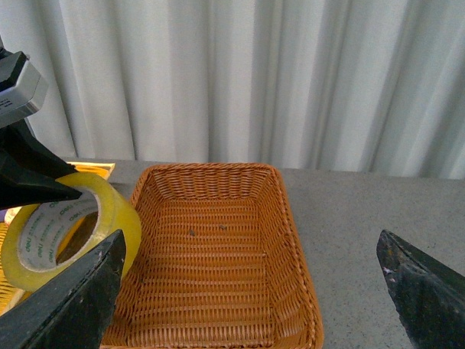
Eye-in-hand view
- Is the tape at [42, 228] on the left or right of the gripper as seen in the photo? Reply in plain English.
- With respect to the fingers, the tape is located on the left.
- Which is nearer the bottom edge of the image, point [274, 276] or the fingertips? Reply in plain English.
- Point [274, 276] is nearer the bottom of the image than the fingertips.
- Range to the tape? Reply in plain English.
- From the viewpoint of this photo, the tape is 0.29 m away.
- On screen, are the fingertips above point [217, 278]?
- Yes.
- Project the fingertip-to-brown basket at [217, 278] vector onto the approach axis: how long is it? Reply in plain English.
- Counting only the direction the gripper points, the brown basket is ahead of the jaw tips by 0.20 m.
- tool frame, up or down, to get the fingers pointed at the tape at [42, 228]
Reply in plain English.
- In the tool frame, pointing straight at the tape at [42, 228] requires the gripper to move down.
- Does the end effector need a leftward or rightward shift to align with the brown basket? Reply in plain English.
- To line up with the brown basket, the gripper must shift left.
